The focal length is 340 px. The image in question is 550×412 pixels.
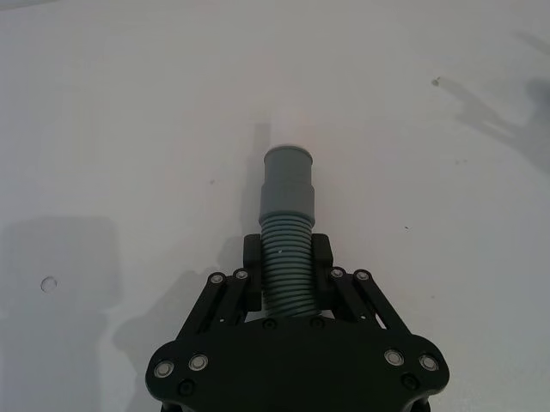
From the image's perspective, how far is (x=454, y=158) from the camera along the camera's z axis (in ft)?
0.606

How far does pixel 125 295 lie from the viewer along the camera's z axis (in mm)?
139

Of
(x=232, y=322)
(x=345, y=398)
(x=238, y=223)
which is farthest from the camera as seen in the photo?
(x=238, y=223)

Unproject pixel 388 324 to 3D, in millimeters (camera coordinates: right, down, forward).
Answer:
(41, 42, 122)

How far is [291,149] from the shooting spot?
167mm

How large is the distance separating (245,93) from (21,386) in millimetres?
163

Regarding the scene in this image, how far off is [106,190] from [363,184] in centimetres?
12.3

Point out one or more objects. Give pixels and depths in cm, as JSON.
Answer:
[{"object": "ribbed hose", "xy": [288, 278], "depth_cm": 15.0}]

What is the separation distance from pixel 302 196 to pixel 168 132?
0.076 metres

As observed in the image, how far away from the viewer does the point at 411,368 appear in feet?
0.317

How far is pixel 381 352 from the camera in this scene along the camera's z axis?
102 millimetres

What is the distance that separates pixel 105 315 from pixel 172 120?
98 millimetres

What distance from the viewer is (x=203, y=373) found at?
95 mm

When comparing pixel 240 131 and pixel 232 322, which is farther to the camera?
pixel 240 131

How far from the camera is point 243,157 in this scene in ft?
0.562

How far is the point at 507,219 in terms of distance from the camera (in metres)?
0.172

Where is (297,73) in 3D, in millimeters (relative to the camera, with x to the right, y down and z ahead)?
(14, -79, 197)

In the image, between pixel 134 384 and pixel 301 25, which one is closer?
pixel 134 384
